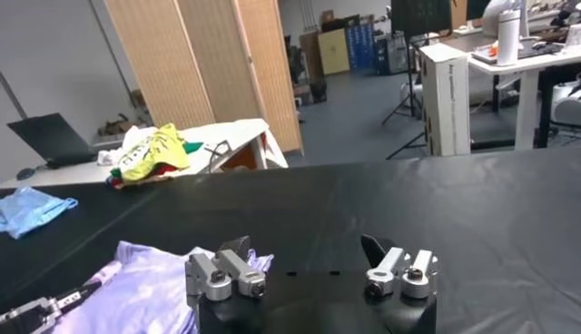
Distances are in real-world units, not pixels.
**Question:** Estimate the distance that separates point (441,80) and point (93,45).
**Answer:** Around 424 cm, point to point.

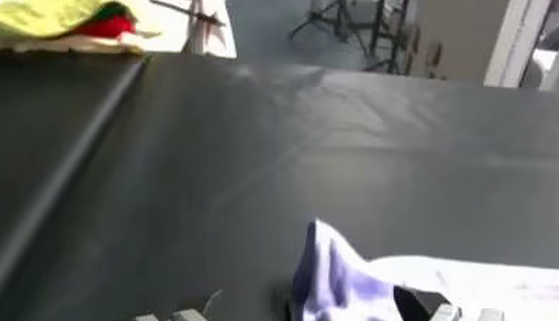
**Question:** Estimate the distance that separates point (555,111) and point (541,65).
**Answer:** Around 247 cm, point to point.

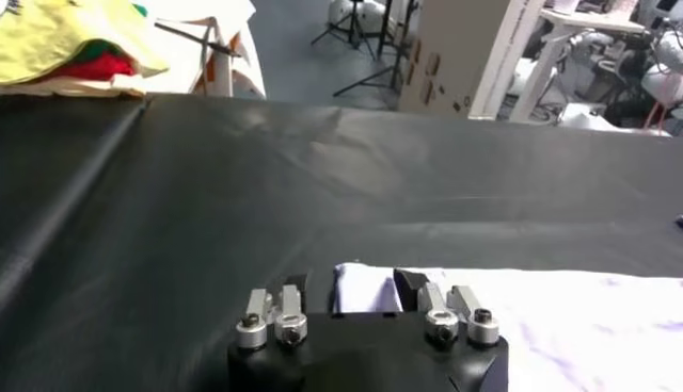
**Question:** Estimate the distance that separates point (476,336) and point (82,176).
**Answer:** Around 30 cm, point to point.

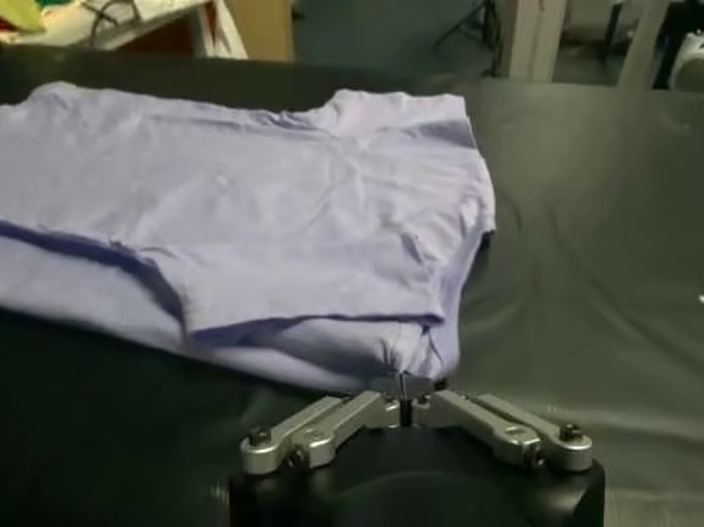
**Question:** Estimate the distance that separates point (52,332) and point (668,361).
**Answer:** Around 38 cm, point to point.

